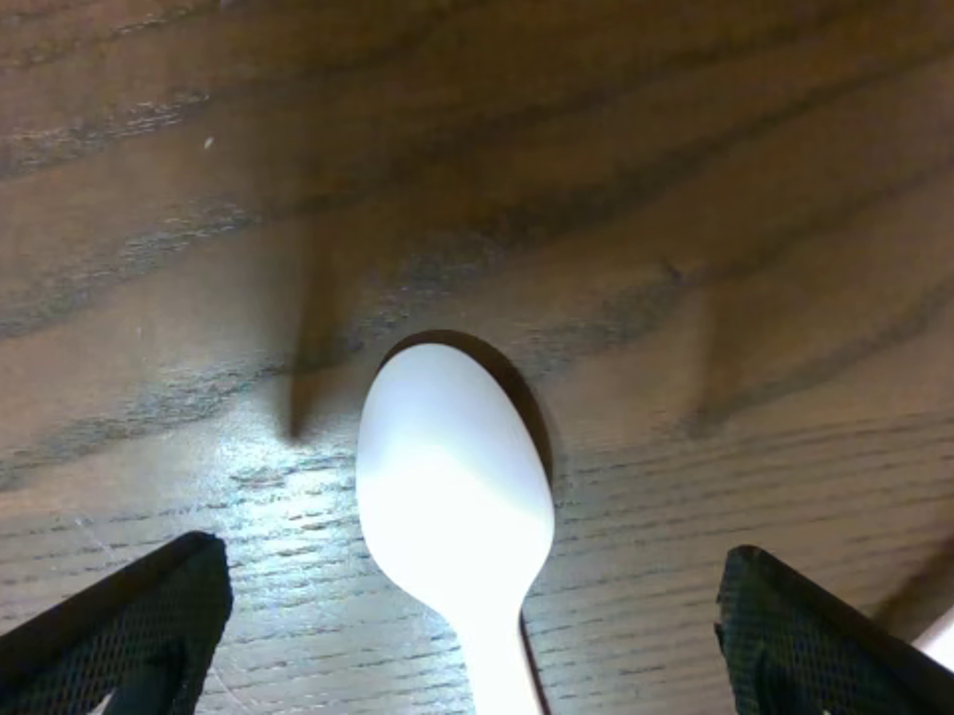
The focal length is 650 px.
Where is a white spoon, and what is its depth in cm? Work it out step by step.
Pixel: (450, 475)
Edge pixels: (362, 530), (553, 530)
Size in pixels = 553 - 362 = 191 px
Real size: about 3.4 cm
Distance from the camera = focal length * real size / size in pixels = 650 * 3.4 / 191 = 11.6 cm
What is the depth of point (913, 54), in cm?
9.4
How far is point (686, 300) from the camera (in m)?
0.107
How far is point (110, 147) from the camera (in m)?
0.099
